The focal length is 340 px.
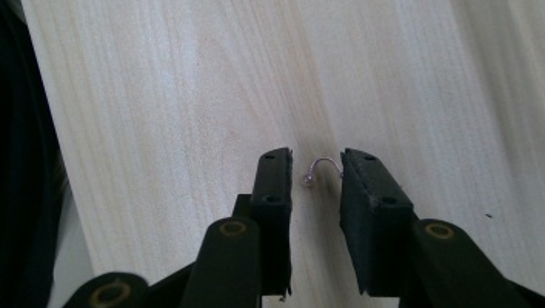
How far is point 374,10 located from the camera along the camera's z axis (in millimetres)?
119

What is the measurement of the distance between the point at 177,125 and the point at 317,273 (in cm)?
7.7

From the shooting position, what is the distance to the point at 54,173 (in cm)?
21.0

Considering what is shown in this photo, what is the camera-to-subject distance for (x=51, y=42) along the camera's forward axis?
0.135 meters

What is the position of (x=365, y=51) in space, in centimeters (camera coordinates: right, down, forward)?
(3.4, -3.7, 11.9)

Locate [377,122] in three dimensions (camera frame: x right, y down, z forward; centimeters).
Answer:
(3.8, -1.1, 12.0)

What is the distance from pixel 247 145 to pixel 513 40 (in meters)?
0.101

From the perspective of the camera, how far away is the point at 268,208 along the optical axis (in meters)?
0.073

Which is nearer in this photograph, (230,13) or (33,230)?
(230,13)

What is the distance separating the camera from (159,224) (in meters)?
0.131

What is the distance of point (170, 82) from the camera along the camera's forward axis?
0.129 meters

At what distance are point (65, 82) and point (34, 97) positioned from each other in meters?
0.100

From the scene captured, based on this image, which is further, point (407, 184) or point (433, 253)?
point (407, 184)

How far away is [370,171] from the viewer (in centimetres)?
8.2

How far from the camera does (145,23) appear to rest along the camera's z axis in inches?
5.11

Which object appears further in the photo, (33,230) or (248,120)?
(33,230)

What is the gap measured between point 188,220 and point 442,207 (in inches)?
3.70
